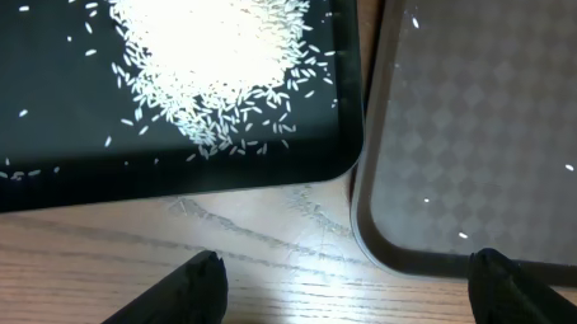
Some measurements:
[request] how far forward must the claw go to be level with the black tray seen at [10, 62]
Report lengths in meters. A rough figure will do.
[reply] 0.16 m.
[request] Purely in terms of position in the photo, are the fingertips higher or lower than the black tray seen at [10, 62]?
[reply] Lower.
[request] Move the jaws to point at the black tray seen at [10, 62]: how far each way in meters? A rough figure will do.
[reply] 0.19 m to the left; 0.00 m up.
